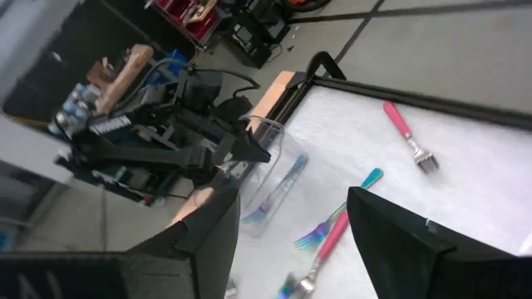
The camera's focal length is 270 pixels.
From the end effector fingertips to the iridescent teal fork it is forty-two centimetres.
